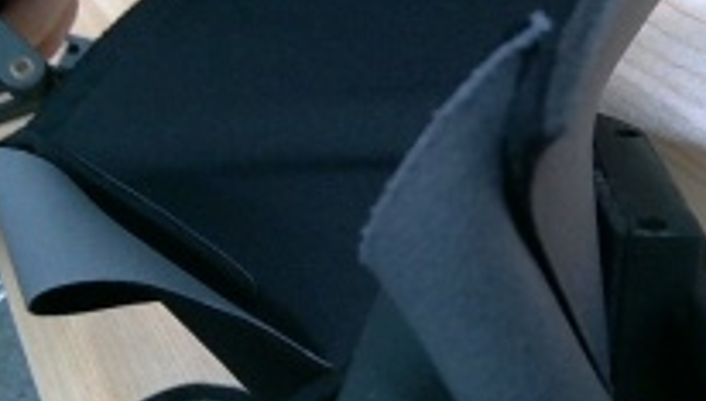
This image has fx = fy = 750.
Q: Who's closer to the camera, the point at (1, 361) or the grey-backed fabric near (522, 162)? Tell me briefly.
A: The grey-backed fabric near (522, 162).
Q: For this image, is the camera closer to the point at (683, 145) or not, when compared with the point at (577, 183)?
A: no
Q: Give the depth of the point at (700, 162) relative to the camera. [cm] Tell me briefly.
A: I'd say 19 cm.
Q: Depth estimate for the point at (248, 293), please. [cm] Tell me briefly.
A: About 18 cm from the camera.
